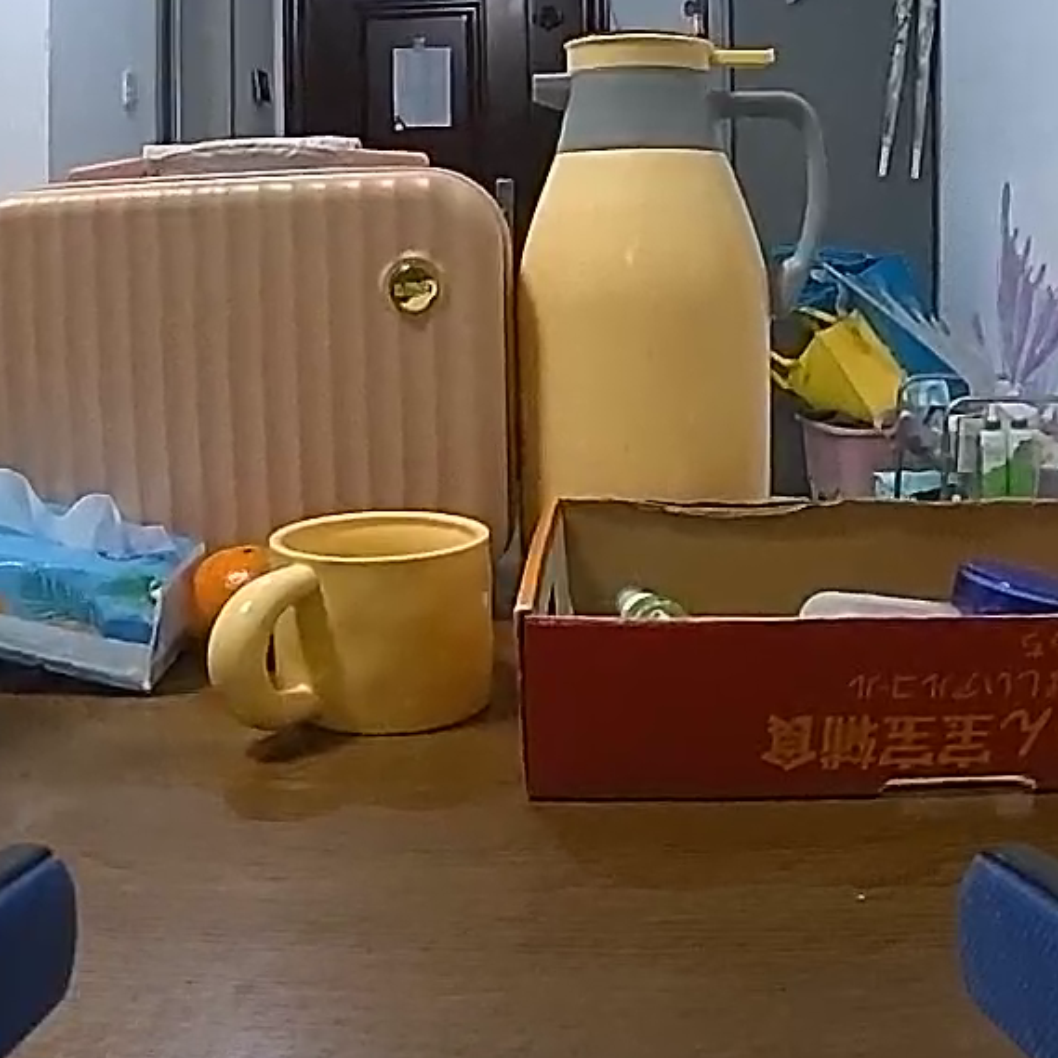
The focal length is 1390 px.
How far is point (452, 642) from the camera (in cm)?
57.6
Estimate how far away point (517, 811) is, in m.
0.494
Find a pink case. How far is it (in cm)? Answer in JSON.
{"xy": [225, 357], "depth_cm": 70.5}
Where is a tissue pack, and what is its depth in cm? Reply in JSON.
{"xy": [34, 581], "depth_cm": 60.6}
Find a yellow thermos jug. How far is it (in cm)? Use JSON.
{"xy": [649, 287], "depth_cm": 70.5}
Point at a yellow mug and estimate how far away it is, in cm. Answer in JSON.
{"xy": [372, 618], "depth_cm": 55.9}
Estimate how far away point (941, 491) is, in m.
2.349
